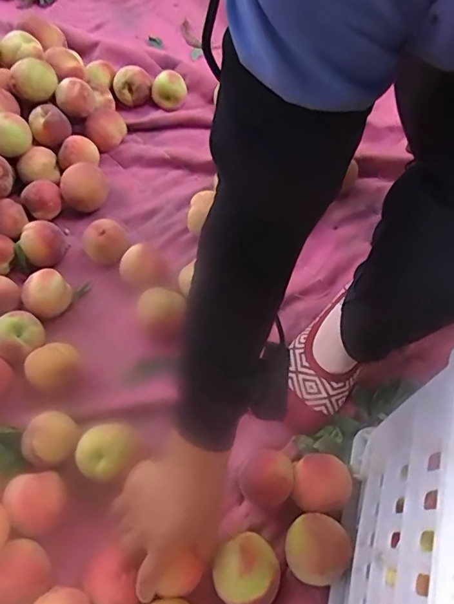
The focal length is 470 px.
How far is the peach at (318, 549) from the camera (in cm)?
48.2
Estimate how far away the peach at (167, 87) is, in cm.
82.3
